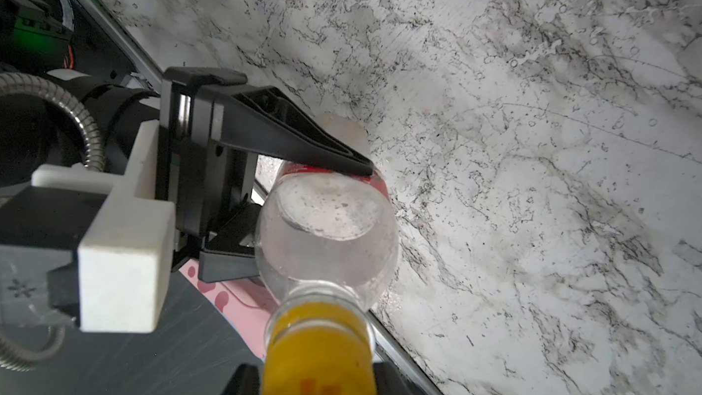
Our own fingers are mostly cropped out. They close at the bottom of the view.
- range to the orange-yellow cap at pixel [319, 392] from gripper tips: 2 centimeters
